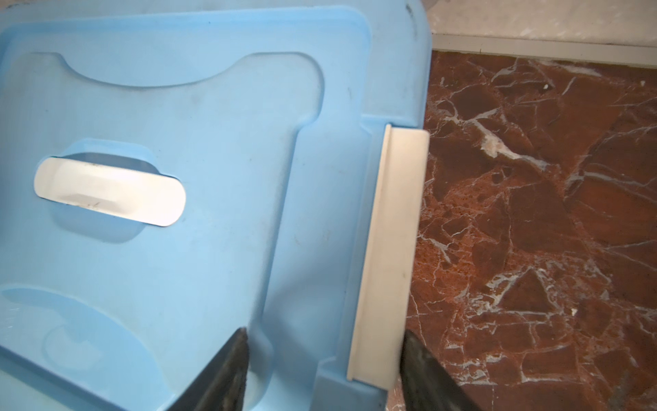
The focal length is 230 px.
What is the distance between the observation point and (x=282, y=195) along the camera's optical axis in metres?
0.107

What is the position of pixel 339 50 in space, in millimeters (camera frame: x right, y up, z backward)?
(10, 70, -110)

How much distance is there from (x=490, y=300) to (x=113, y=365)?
11.84 inches

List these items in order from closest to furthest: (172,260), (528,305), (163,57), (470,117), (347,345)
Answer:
(347,345) → (172,260) → (163,57) → (528,305) → (470,117)

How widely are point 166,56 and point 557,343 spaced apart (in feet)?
1.252

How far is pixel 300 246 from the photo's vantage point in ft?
0.333

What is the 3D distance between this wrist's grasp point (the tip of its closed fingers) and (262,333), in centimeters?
2.4

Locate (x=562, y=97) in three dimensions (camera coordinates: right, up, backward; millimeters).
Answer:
(257, 109, -245)

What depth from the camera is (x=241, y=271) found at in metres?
0.105

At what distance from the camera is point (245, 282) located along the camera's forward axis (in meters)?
0.104

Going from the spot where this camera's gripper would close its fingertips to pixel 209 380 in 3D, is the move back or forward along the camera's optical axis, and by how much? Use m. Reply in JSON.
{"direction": "back", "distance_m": 0.026}

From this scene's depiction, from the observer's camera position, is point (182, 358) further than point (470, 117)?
No

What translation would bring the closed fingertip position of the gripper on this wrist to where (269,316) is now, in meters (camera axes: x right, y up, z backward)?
(-0.021, 0.006, -0.006)

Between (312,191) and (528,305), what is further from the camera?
(528,305)

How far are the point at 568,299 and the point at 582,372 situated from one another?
0.059 metres

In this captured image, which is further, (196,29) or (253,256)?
(196,29)

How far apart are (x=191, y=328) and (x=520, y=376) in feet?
0.955

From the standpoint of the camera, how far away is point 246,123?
0.116 metres

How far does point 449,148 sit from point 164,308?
29.0 centimetres

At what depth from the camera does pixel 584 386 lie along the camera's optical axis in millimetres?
208

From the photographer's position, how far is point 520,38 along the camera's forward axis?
279 mm

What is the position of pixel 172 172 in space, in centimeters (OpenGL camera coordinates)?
(-7.7, 1.7, -12.2)

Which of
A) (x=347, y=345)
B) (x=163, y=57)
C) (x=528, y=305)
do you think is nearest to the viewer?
(x=347, y=345)

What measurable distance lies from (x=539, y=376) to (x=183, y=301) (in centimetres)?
30.9

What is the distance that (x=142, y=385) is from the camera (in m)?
0.109

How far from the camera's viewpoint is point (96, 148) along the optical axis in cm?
13.7

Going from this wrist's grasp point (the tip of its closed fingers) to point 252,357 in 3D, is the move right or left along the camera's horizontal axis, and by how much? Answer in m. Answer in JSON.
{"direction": "left", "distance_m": 0.027}
